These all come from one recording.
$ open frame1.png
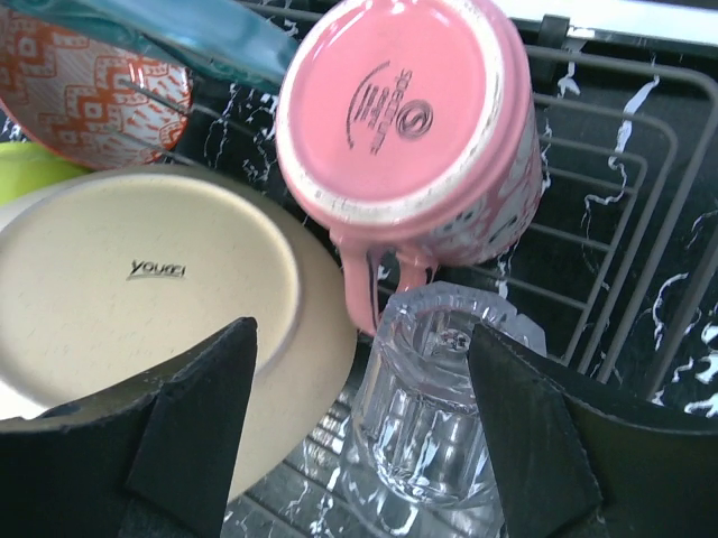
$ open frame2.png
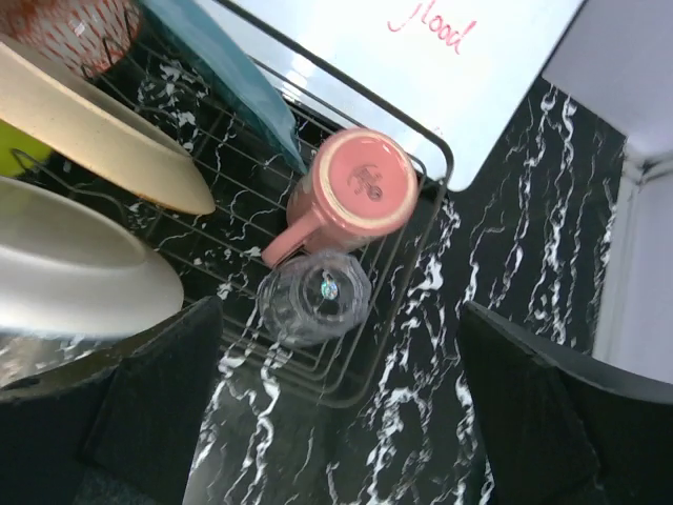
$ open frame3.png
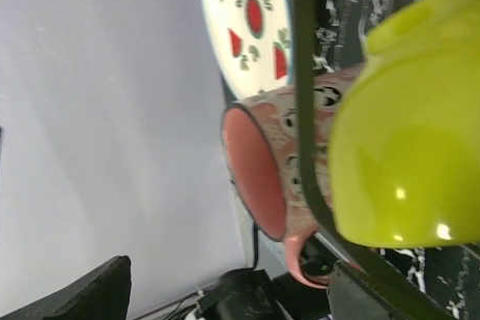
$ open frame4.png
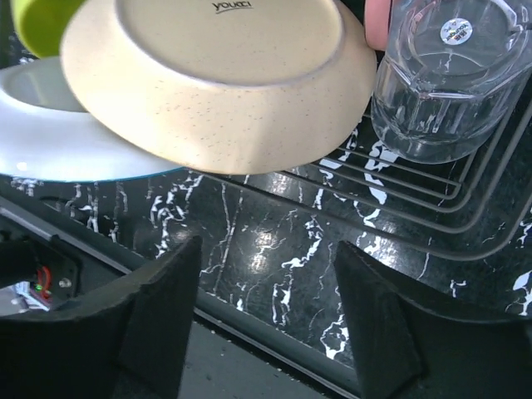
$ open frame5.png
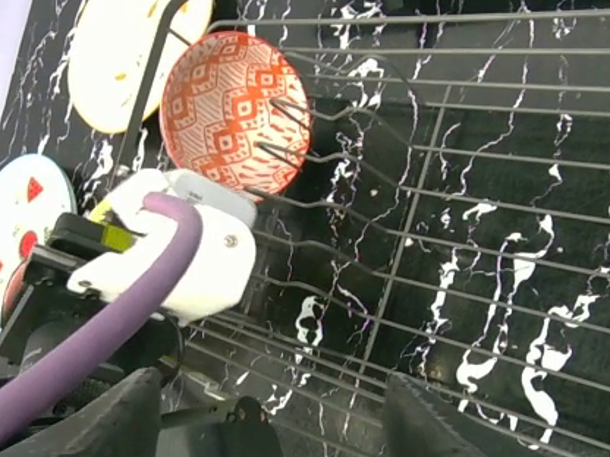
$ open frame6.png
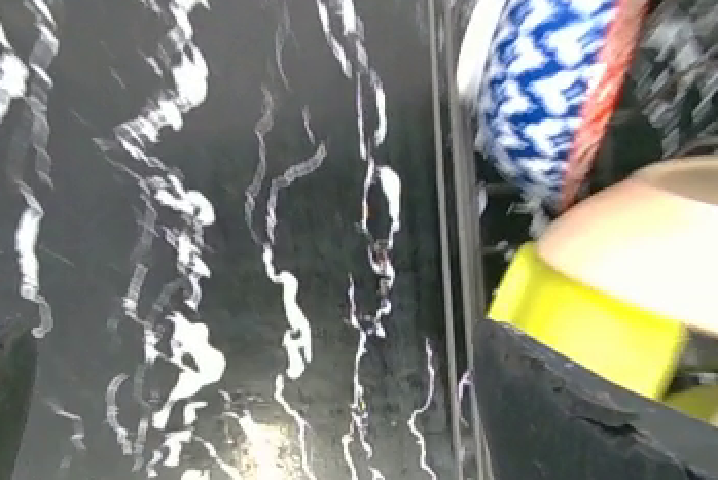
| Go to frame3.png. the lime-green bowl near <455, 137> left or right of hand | right |
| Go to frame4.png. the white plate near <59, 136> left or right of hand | left |
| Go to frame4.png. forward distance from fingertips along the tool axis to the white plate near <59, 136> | 5.8 centimeters |
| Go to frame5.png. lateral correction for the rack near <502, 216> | right by 15.3 centimeters |
